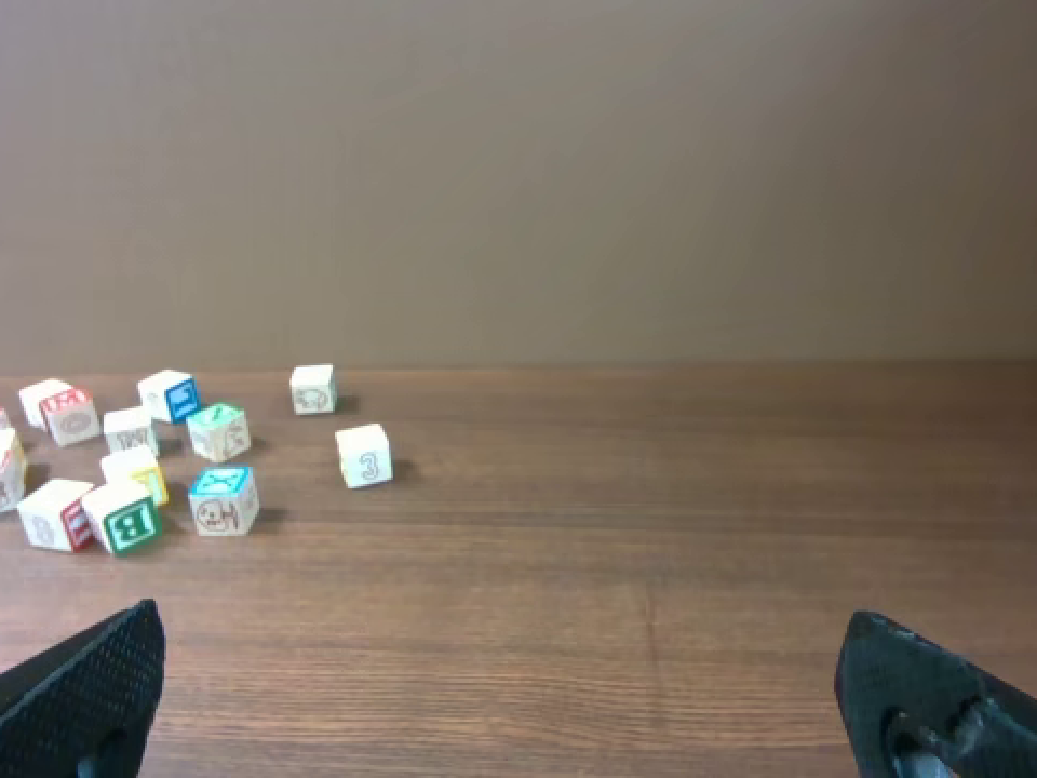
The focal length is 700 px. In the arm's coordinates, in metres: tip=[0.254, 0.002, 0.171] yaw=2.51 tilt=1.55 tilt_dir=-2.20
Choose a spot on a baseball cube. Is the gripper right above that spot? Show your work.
Baseball cube: at (221, 489)
Where the gripper would land: below the image
Error right in the image ≈ -0.170 m
Error up in the image ≈ 0.272 m
Image right, in the arm's axes = (cos(yaw), sin(yaw)) = (cos(2.51), sin(2.51)) = (-0.807, 0.590)
Image up, in the arm's axes = (-sin(yaw), cos(yaw)) = (-0.590, -0.807)
Move = error right × image right + error up × image up = -0.170 × (-0.807, 0.590) + 0.272 × (-0.590, -0.807) = (-0.023, -0.320) m
New position = tip + move = (0.254, 0.002) + (-0.023, -0.320) = (0.231, -0.318) m
Distance to move = √((-0.023)² + (-0.320)²) = 0.321 m
Lined up (within 0.02 m)? 0.321 ≥ 0.02, so no
